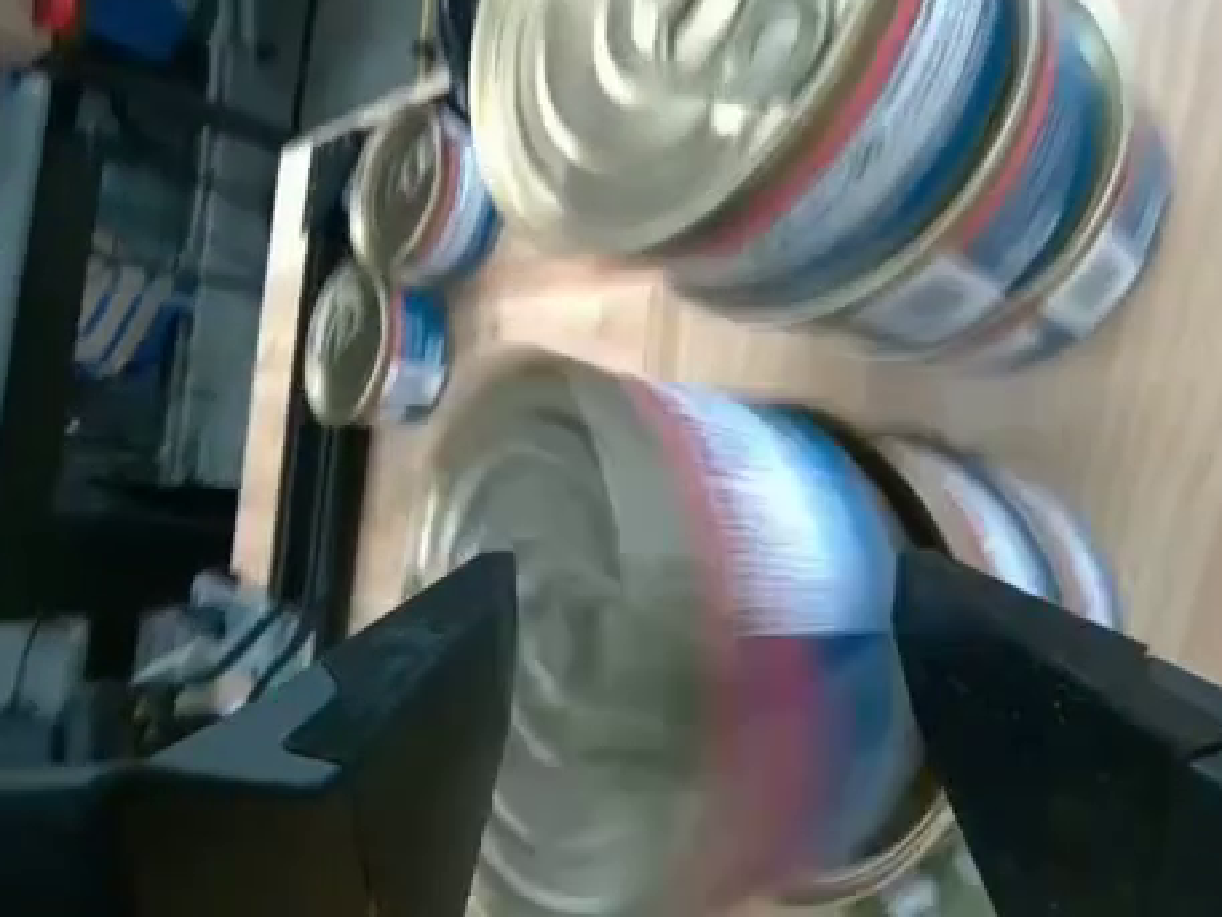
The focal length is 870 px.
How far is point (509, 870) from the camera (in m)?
0.128
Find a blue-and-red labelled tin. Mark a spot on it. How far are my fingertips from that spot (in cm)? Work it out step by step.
Where the fingertips would meet: pixel (720, 589), depth ≈ 10.9 cm
Blue-and-red labelled tin: pixel (1014, 225), depth ≈ 15.0 cm
Forward = object depth − fingertip depth = 15.0 − 10.9 = 4.1 cm
Right of the fingertips ≈ 5.5 cm
Down from the fingertips ≈ -5.6 cm
Distance = √(forward² + right² + down²) = √(4.1² + 5.5² + (-5.6)²) = 8.9 cm
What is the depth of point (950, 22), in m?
0.124
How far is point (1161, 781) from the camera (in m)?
0.060
